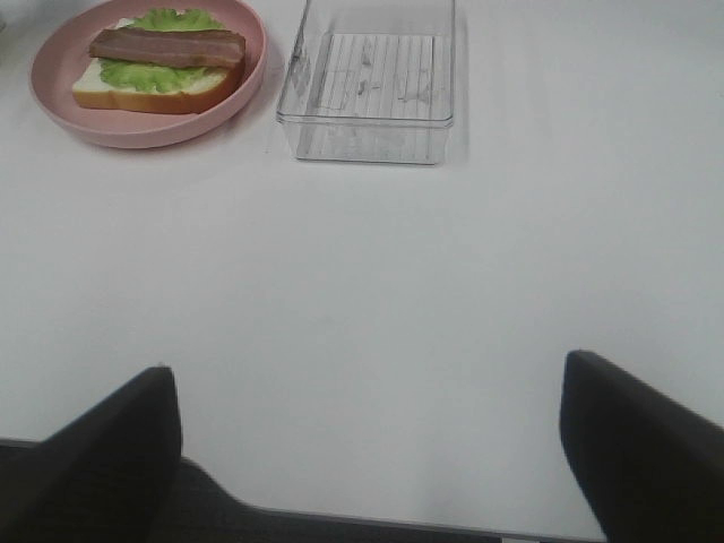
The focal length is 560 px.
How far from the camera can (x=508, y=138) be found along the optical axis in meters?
0.459

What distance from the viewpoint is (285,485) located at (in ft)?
1.034

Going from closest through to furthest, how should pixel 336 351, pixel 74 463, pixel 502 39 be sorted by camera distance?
pixel 74 463 → pixel 336 351 → pixel 502 39

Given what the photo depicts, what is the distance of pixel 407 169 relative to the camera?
0.445 metres

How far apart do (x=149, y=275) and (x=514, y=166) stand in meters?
0.283

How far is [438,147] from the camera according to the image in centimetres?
43.3

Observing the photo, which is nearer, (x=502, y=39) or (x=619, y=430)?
(x=619, y=430)

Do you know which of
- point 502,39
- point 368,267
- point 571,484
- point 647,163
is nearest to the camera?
point 571,484

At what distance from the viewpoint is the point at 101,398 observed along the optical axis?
0.348 metres

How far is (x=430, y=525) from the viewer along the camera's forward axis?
30.2 centimetres

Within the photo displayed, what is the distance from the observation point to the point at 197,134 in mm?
461

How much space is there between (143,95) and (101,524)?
44.3 centimetres

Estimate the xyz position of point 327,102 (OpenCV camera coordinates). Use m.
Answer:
(-0.030, -0.130, 0.495)

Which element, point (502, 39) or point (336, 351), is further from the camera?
point (502, 39)

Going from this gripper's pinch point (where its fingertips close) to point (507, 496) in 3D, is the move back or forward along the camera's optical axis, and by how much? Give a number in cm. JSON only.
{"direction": "forward", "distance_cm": 18.7}

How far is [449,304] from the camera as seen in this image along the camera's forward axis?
1.230ft

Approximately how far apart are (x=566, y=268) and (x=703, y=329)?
3.47 inches

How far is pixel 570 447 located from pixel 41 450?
9.6 centimetres

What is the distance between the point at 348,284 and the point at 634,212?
213 mm

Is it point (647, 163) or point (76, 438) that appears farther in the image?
point (647, 163)

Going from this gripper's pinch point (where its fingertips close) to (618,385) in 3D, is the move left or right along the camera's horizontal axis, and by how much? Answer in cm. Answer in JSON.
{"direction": "right", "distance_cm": 4.5}

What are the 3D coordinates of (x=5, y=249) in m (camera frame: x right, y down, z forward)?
(-0.259, -0.001, 0.415)

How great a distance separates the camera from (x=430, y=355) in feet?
1.164

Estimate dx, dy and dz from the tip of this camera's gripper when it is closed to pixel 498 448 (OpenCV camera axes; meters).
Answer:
(0.077, 0.080, 0.202)

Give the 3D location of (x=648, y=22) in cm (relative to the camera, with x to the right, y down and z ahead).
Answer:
(26.9, -21.5, 53.7)

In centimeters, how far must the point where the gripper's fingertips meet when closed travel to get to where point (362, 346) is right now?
24.2

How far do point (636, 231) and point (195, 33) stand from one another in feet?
1.302
